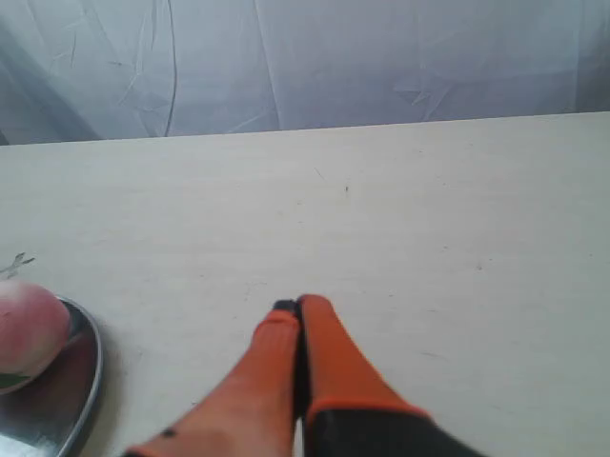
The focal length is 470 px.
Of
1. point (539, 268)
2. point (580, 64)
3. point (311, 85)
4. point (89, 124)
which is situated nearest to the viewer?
point (539, 268)

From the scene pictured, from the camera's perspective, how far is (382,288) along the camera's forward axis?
1.290ft

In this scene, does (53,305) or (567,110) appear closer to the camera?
(53,305)

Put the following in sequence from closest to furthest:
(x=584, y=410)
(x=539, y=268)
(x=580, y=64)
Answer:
(x=584, y=410), (x=539, y=268), (x=580, y=64)

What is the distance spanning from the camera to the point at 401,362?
0.328m

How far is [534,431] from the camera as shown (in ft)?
0.904

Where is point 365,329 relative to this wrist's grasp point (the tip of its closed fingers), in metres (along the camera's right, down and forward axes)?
(0.047, 0.061, 0.238)

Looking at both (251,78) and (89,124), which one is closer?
(251,78)

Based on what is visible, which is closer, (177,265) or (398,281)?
(398,281)

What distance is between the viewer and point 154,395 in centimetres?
33.5

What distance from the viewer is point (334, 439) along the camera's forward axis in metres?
0.062

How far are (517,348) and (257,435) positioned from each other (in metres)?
0.310

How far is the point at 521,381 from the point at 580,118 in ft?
1.429

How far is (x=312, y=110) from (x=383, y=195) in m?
0.351

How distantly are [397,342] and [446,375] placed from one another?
4.1cm

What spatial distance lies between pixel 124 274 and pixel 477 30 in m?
0.583

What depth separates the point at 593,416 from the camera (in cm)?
27.8

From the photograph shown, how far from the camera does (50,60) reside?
87.9cm

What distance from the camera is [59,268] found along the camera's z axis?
487 mm

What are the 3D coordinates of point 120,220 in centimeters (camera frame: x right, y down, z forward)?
(-21.5, 1.4, 55.4)

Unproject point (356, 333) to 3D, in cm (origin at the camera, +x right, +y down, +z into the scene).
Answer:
(4.0, 9.5, 35.6)

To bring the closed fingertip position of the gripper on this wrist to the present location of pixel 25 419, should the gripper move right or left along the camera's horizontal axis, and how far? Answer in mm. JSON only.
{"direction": "left", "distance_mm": 194}

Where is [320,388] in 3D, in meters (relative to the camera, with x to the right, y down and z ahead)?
(0.003, 0.030, 0.077)

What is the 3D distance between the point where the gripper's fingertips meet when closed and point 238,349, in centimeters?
25.6

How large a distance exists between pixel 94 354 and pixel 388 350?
0.226 meters

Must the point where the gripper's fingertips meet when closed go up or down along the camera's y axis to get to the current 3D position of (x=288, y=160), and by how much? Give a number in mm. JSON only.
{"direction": "up", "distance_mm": 96}

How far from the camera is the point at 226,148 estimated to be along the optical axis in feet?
2.270
